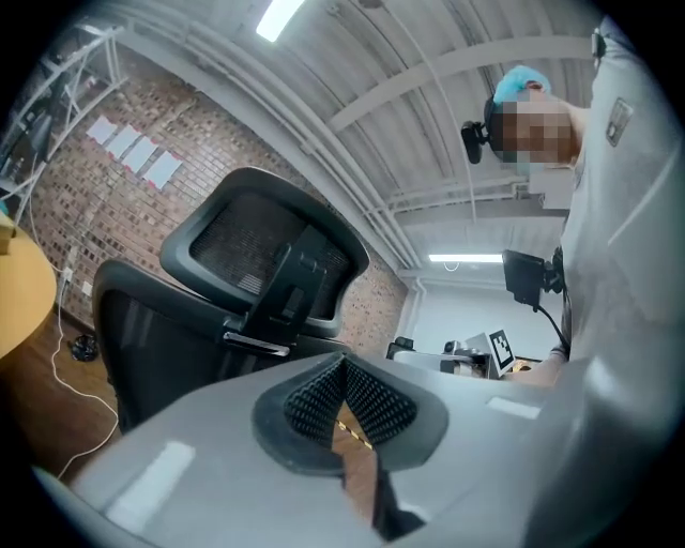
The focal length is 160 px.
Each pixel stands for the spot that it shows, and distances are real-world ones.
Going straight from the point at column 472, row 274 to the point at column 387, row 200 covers 199 cm.
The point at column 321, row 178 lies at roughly 176 cm from the camera.
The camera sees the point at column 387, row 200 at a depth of 211 cm.
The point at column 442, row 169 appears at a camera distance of 146 cm.
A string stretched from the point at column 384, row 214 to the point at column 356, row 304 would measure 133 cm.
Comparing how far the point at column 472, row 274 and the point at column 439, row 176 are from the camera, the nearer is the point at column 439, row 176.
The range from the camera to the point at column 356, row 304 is 236 cm.
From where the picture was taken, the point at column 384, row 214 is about 202 cm away.
